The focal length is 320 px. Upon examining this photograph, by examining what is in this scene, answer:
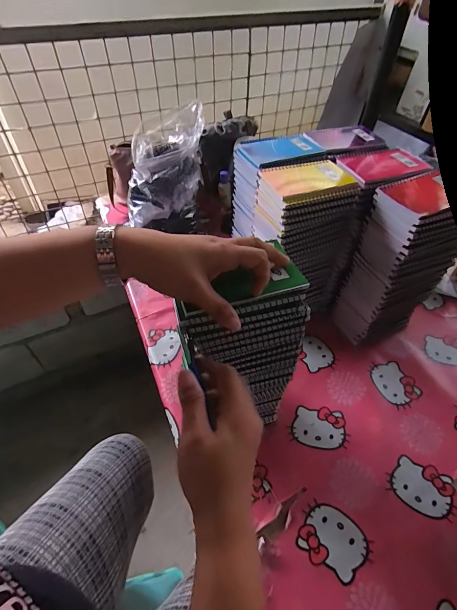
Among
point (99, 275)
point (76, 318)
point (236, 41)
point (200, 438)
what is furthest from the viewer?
point (76, 318)

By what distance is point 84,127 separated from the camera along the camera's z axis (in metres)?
0.838

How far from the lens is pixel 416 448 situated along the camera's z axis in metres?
0.504

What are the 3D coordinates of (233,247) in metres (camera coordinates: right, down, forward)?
(0.005, -0.053, 0.300)

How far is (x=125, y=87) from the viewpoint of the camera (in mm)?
829

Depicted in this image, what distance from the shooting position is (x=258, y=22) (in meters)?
0.867

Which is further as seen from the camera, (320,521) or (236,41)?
(236,41)

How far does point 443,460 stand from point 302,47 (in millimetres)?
1107

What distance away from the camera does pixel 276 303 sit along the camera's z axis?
0.333 m

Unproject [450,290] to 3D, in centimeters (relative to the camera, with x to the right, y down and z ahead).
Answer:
(49.3, -3.2, 71.9)

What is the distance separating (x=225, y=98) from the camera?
96.0 cm

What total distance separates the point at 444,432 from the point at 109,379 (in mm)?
1156

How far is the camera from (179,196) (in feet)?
2.433

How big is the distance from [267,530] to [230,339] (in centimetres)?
27.8

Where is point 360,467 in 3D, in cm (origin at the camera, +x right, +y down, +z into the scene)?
(19.6, 24.2, 48.2)

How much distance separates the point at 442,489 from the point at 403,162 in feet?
1.674

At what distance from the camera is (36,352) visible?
3.801 feet

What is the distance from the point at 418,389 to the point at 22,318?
60.9 centimetres

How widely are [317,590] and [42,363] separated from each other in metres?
1.140

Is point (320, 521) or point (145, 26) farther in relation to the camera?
point (145, 26)

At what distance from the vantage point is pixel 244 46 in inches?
34.95

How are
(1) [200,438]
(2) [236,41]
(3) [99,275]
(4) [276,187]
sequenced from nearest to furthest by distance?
(1) [200,438], (3) [99,275], (4) [276,187], (2) [236,41]

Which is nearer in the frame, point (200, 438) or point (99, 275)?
point (200, 438)
